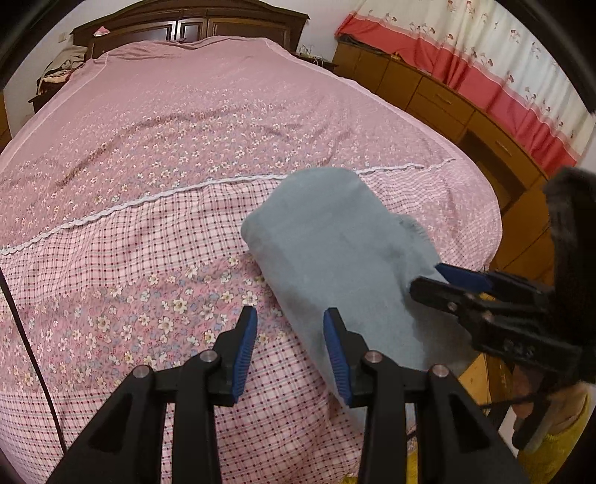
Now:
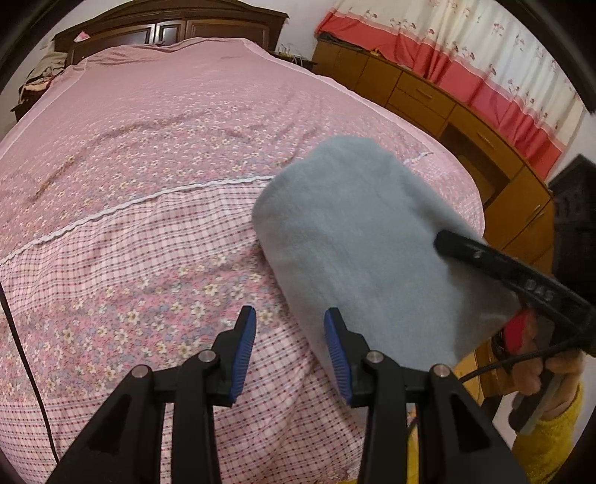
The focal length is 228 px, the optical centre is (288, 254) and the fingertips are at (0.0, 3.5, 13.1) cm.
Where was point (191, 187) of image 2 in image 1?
[237, 179]
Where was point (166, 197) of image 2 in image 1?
[213, 188]
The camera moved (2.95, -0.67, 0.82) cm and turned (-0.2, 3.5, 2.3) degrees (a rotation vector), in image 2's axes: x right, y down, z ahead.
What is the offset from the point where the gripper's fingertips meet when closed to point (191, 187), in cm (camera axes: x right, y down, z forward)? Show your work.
Same point in image 1: (237, 179)
Lens distortion: too large to triangulate
Depth by eye ≈ 20.6 cm
Right of the camera ≈ -9.8 cm
Down from the camera ≈ -6.7 cm
From the fingertips = (right, down, depth) − fingertips = (-9.8, -6.7, 20.6) − (0.0, 3.5, 13.1) = (-9.8, -10.2, 7.5) cm
Is that point where the fingertips would close? no
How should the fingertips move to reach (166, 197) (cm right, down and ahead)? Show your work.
Same point in image 1: (213, 188)
Lens distortion: too large to triangulate
Depth by eye ≈ 19.0 cm
Right of the camera ≈ -11.7 cm
Down from the camera ≈ -5.4 cm
From the fingertips = (right, down, depth) − fingertips = (-11.7, -5.4, 19.0) − (0.0, 3.5, 13.1) = (-11.7, -8.9, 5.9) cm
Is that point where the fingertips would close? no
